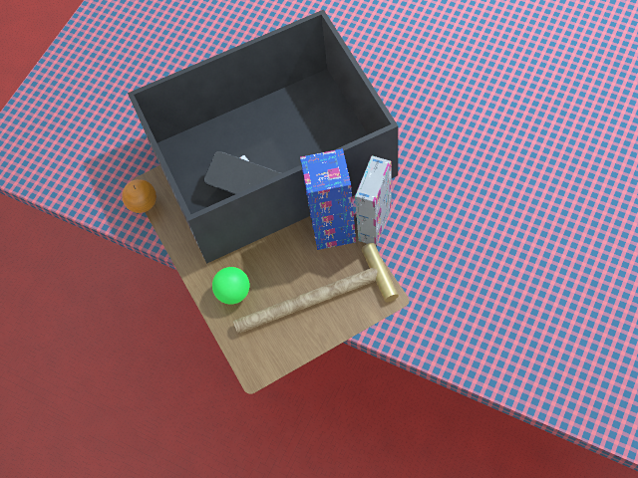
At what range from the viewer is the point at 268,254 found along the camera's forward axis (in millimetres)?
1686

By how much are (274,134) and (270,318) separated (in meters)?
0.40

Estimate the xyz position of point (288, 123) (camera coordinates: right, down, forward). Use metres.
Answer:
(-0.060, -0.229, 1.809)

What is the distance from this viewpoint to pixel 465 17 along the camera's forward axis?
1901 millimetres

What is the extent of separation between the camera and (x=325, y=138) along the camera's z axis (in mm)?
1787

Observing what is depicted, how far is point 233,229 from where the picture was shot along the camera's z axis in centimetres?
162.8

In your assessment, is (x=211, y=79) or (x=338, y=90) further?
(x=338, y=90)

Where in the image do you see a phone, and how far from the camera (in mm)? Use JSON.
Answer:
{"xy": [235, 173], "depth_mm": 1704}

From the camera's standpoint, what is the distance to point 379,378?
2.38 metres

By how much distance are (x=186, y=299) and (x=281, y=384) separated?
14.49 inches

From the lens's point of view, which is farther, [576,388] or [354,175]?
[354,175]

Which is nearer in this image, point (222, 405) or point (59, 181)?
point (59, 181)

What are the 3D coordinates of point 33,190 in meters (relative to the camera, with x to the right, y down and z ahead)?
(-0.561, -0.095, 1.788)

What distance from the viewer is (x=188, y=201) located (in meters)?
1.75

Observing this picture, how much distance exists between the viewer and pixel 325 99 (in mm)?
1830

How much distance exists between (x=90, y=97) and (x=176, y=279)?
30.94 inches

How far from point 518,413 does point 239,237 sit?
58.0 centimetres

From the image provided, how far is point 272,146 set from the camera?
1.79 meters

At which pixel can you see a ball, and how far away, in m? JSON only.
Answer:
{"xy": [230, 285], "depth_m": 1.593}
